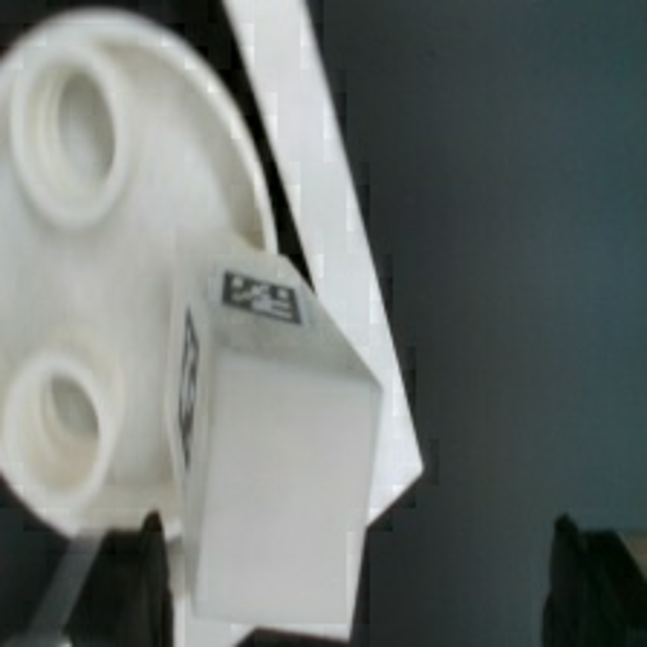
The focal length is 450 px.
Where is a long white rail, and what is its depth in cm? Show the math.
Location: (324, 203)
Edges: (307, 258), (368, 242)
Size in the image = sqrt((368 - 307)**2 + (258 - 242)**2) = 63 px
True size ~ 2.1 cm
Distance = focal length * true size / size in the image = 450 * 2.1 / 63 = 15.0 cm
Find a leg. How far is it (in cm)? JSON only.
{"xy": [275, 478], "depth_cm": 9.2}
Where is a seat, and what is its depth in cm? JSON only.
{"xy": [88, 275], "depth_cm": 15.9}
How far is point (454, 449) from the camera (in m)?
0.209
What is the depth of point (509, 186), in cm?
19.1
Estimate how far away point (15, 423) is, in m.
0.145
